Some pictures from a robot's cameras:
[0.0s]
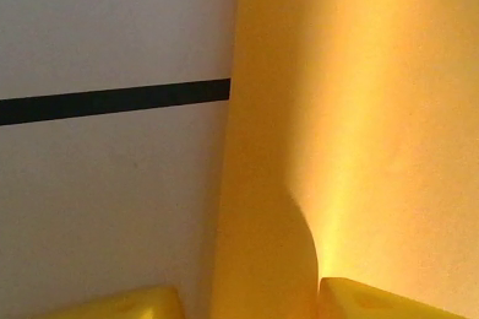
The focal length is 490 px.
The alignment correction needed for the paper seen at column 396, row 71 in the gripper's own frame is thirty-two millimetres to the right and thirty-seven millimetres up.
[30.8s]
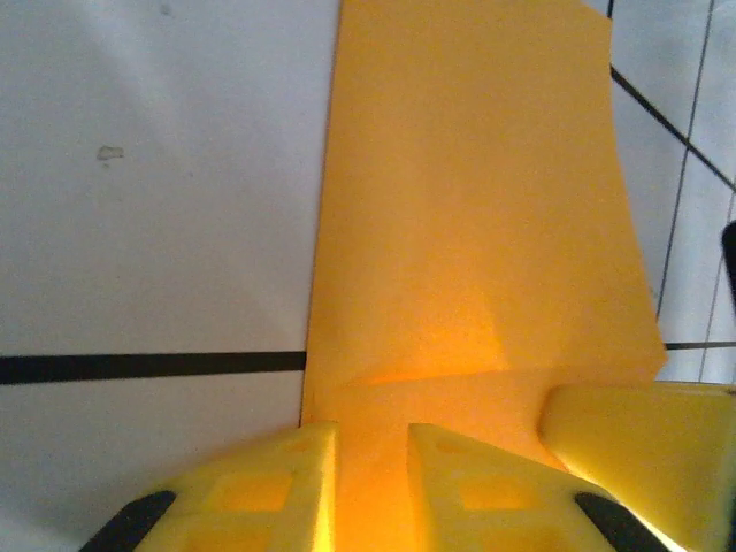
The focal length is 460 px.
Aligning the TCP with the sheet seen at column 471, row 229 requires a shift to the right.
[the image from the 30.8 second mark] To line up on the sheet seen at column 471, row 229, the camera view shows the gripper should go up.
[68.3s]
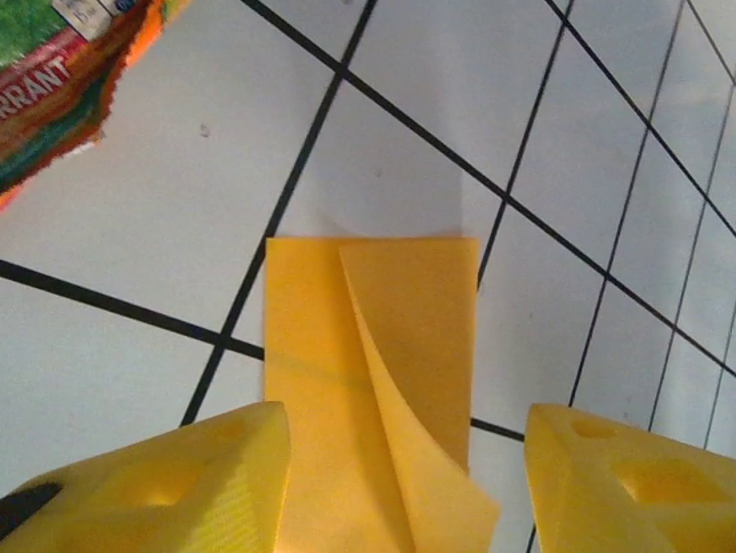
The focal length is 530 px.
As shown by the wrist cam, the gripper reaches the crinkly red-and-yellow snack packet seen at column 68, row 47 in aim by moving up.
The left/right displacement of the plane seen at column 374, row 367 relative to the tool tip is eleven millimetres to the left.
